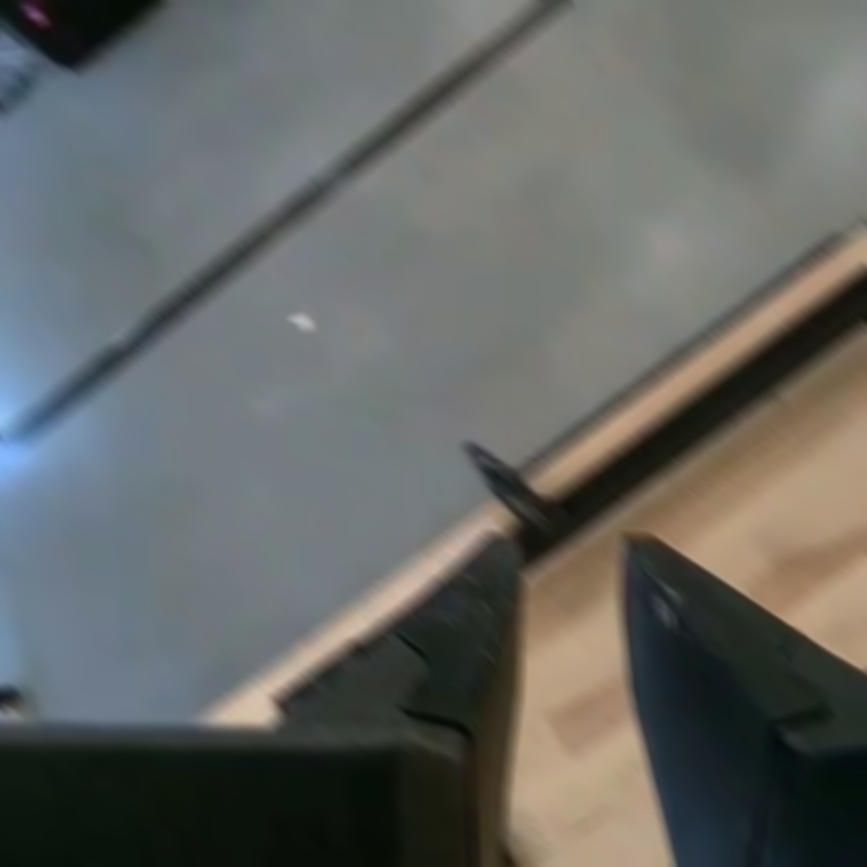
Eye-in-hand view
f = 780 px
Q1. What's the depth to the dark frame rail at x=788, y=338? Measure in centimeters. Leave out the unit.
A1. 41.6

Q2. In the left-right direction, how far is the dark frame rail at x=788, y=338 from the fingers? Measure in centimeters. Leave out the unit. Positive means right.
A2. 14.0

